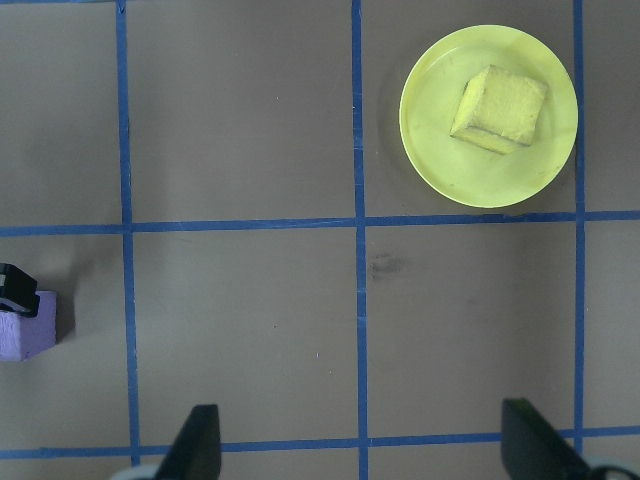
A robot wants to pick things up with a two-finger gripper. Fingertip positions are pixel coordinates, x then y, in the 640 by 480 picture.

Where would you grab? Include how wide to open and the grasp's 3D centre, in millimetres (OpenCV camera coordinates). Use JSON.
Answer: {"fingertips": [[473, 72], [517, 153]], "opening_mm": 90, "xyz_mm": [168, -123, 451]}

